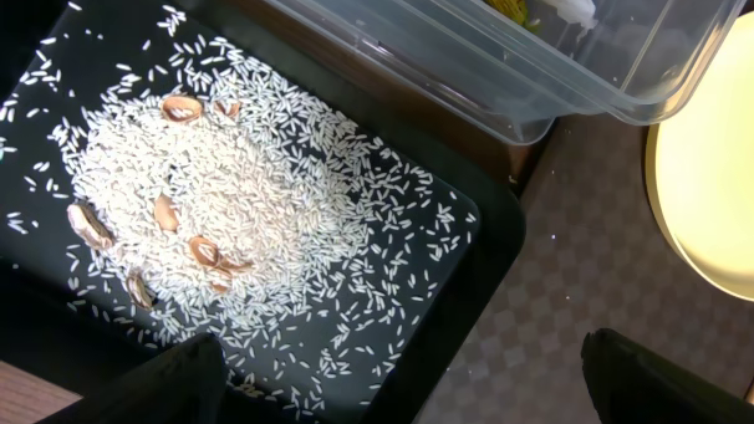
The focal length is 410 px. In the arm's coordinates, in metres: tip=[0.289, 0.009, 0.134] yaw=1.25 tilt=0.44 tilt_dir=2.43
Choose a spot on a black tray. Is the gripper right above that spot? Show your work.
Black tray: at (452, 316)
Where the gripper would land: (356, 255)
Offset right in the picture ~ 0.055 m
Offset up in the picture ~ -0.035 m
Picture right, in the arm's axes = (cos(yaw), sin(yaw)) = (cos(1.25), sin(1.25)) = (0.315, 0.949)
Picture up, in the arm's axes = (-sin(yaw), cos(yaw)) = (-0.949, 0.315)
Move = offset right * picture right + offset up * picture up = 0.055 * (0.315, 0.949) + (-0.035) * (-0.949, 0.315) = (0.051, 0.041) m
Target = tip + move = (0.289, 0.009) + (0.051, 0.041) = (0.340, 0.050) m
Length of the move = sqrt(0.051**2 + 0.041**2) = 0.065 m
Lined up (within 0.02 m)? 0.065 >= 0.02, so no
